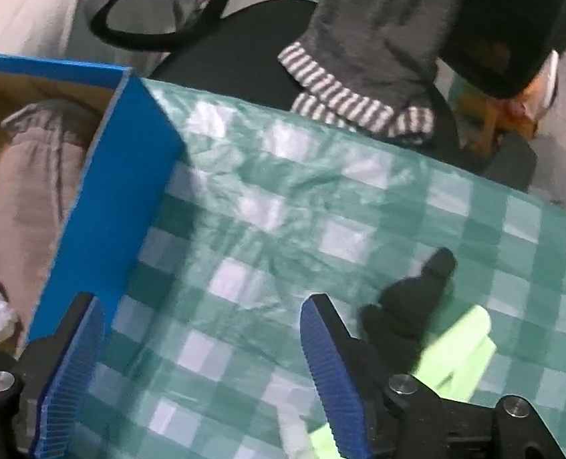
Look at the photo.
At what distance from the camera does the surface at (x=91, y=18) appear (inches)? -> Around 19.2 inches
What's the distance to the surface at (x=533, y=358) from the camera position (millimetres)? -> Around 273 millimetres
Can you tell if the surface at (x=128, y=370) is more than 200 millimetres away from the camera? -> Yes
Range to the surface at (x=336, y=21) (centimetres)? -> Around 56.8 centimetres
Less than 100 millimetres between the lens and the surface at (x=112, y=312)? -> No
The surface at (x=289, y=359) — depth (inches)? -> Around 11.4 inches
